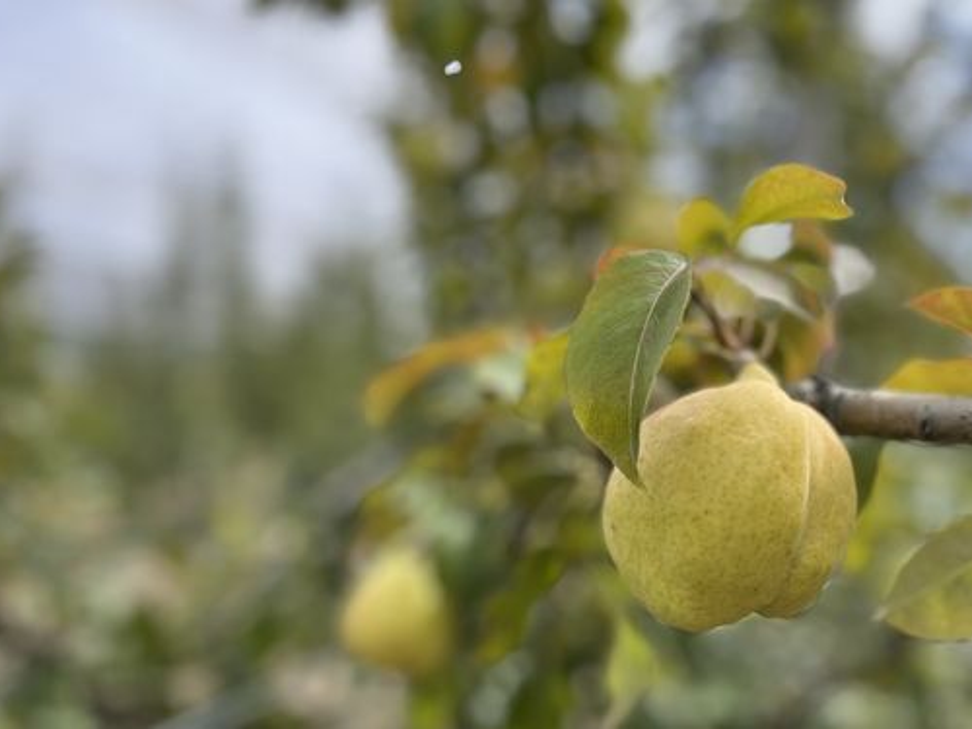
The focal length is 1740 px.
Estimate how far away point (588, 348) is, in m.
0.50
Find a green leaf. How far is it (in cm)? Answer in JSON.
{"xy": [624, 348], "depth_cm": 49.4}
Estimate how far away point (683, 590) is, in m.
0.50
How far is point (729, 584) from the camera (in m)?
0.50
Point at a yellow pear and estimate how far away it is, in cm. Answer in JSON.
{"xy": [731, 506], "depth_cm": 50.0}
